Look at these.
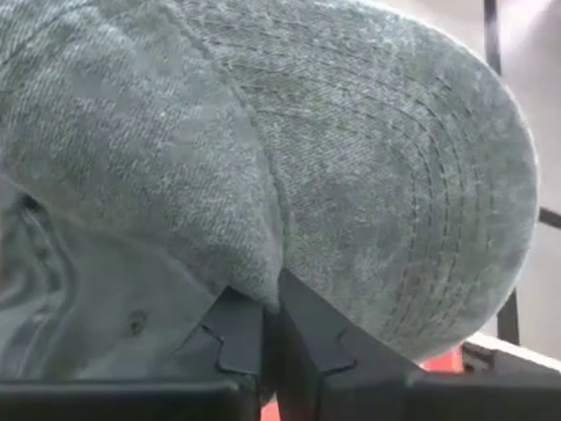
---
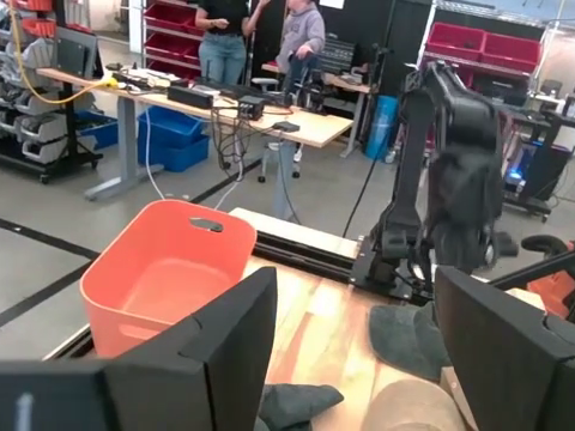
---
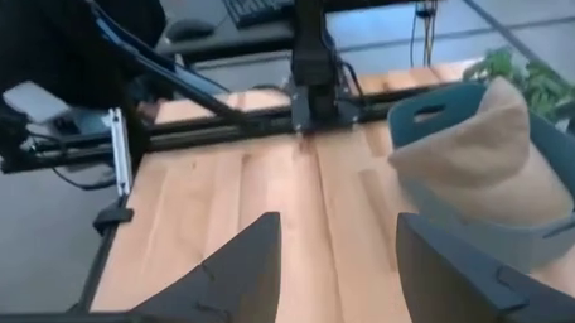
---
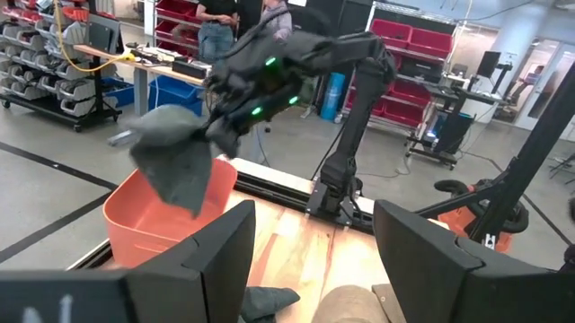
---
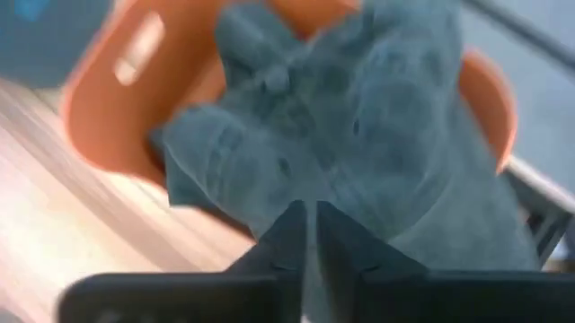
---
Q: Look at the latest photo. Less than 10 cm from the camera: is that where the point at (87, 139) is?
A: no
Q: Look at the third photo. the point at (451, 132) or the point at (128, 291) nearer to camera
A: Of the point at (451, 132) and the point at (128, 291), nearest the camera position is the point at (451, 132).
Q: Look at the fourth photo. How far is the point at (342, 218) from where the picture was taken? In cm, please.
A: Relative to the camera, the point at (342, 218) sits at a depth of 76.9 cm.
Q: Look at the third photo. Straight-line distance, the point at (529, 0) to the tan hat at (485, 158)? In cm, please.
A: As the crow flies, the point at (529, 0) to the tan hat at (485, 158) is 359.2 cm.
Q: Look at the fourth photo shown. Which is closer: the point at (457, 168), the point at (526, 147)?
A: Measured from the camera, the closer of the point at (457, 168) and the point at (526, 147) is the point at (526, 147).
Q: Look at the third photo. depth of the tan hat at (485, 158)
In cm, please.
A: Seen from the camera, the tan hat at (485, 158) lies at a depth of 46.1 cm.
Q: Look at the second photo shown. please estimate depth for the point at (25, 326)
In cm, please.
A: From where the picture was taken, the point at (25, 326) is about 173.8 cm away.
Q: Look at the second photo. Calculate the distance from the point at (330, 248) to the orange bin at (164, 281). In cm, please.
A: A straight line from the point at (330, 248) to the orange bin at (164, 281) would be 37.4 cm long.
